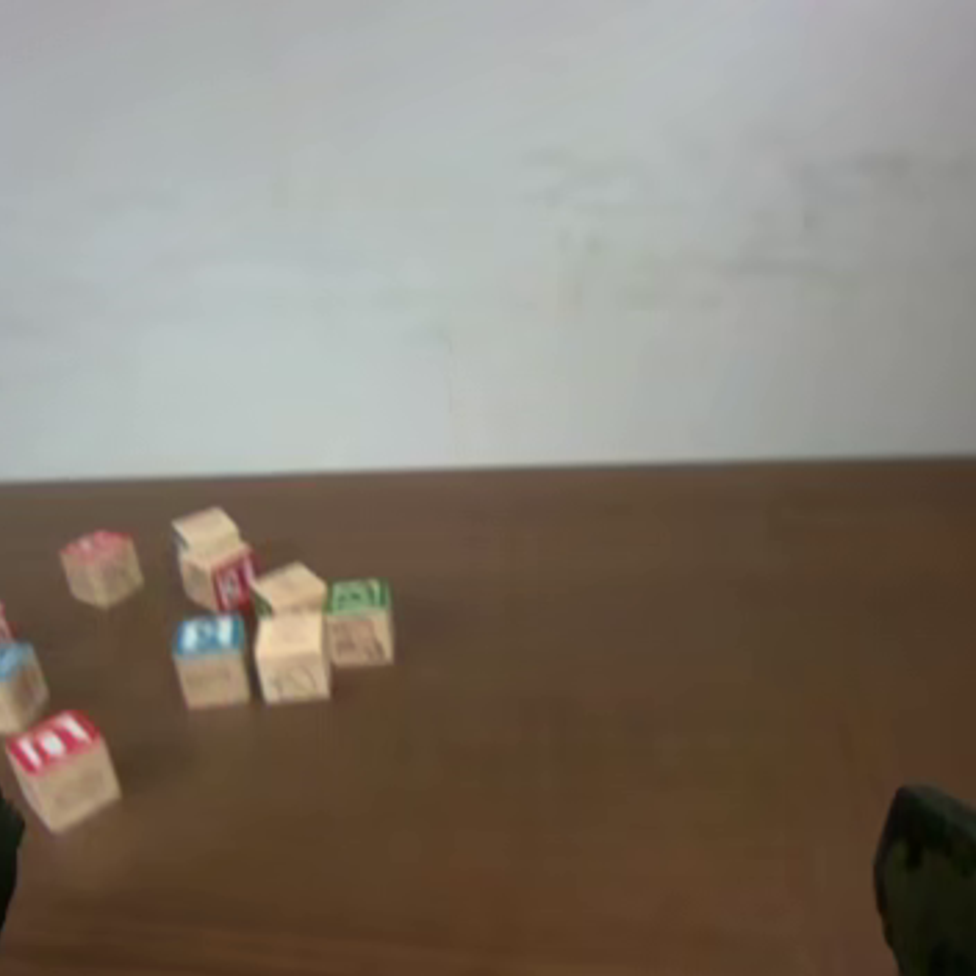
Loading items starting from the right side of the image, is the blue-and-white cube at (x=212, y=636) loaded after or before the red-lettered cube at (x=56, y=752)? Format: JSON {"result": "before"}
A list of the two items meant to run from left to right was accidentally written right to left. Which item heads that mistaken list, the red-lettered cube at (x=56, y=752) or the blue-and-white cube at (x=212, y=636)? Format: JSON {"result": "the blue-and-white cube"}
